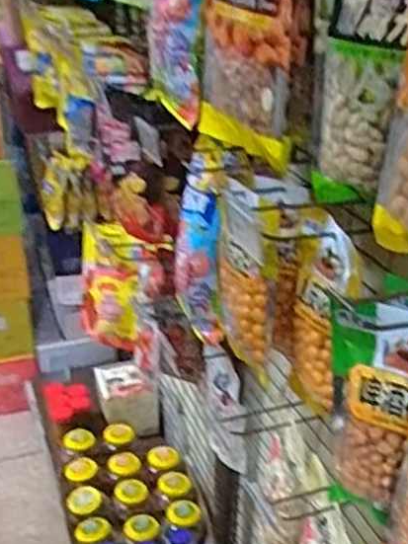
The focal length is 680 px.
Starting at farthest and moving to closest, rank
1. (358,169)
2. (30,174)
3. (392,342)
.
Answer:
(30,174)
(358,169)
(392,342)

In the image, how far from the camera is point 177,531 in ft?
4.76

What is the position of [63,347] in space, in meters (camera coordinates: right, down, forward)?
(-0.414, 0.228, 2.044)

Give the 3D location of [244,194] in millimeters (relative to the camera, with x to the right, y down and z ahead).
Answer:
(46, -83, 773)

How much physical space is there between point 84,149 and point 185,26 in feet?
2.46

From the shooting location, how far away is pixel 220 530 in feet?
4.92

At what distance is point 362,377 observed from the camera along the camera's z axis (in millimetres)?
573

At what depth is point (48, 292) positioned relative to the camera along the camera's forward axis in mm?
2117

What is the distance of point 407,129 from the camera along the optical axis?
48.1cm

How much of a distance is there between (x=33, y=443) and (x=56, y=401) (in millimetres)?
144

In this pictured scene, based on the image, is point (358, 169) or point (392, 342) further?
point (358, 169)

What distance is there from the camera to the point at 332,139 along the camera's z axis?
2.141ft

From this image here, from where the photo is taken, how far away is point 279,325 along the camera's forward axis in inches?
33.60

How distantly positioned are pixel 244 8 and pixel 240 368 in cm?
46.4

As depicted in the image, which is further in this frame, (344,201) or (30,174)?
(30,174)

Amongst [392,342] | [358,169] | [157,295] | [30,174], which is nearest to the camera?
[392,342]

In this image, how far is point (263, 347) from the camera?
80.7 centimetres

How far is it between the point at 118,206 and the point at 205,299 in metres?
0.31

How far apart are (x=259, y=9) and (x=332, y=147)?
0.485 ft

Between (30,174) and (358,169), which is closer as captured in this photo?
(358,169)

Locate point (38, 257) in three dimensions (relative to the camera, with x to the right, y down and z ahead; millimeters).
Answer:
(-496, -34, 2130)

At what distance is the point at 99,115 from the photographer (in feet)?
4.38

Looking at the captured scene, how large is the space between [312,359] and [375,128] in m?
0.25
